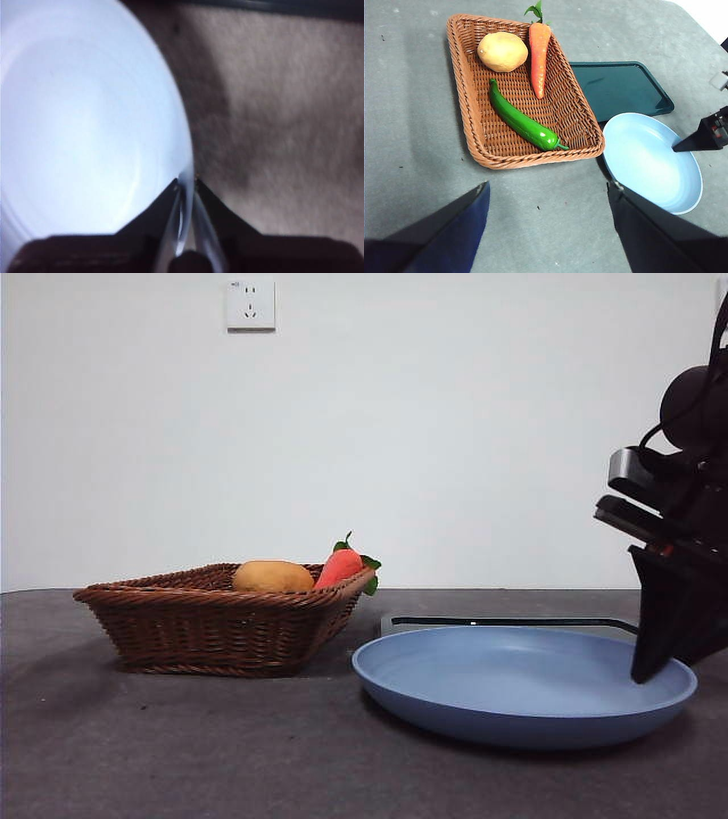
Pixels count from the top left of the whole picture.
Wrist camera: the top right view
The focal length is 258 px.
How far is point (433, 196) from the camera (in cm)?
31.1
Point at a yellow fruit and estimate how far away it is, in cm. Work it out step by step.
Position in the image: (502, 50)
Edge pixels: (477, 52), (528, 52)
Apparent span = 528 - 477 = 51 px
True span ≈ 8.3 cm
Depth = focal length * true span / apparent span = 258 * 8.3 / 51 = 42.0 cm
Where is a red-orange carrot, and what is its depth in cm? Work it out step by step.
Position in the image: (539, 54)
Edge pixels: (540, 23), (540, 98)
Apparent span = 98 - 23 = 75 px
True span ≈ 13.7 cm
Depth = focal length * true span / apparent span = 258 * 13.7 / 75 = 47.1 cm
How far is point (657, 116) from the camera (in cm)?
55.5
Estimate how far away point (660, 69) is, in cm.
67.5
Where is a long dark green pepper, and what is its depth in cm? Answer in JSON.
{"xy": [523, 122], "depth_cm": 37.2}
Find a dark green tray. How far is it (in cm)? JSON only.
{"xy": [619, 88], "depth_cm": 56.1}
